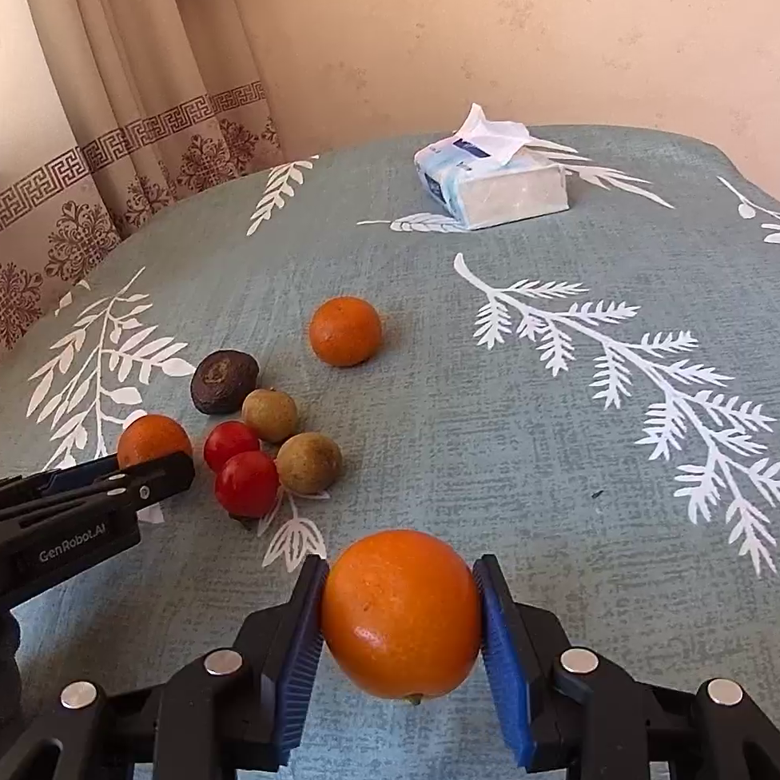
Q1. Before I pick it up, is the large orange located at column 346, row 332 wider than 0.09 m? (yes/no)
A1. no

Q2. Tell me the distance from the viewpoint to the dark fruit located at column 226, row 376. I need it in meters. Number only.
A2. 0.259

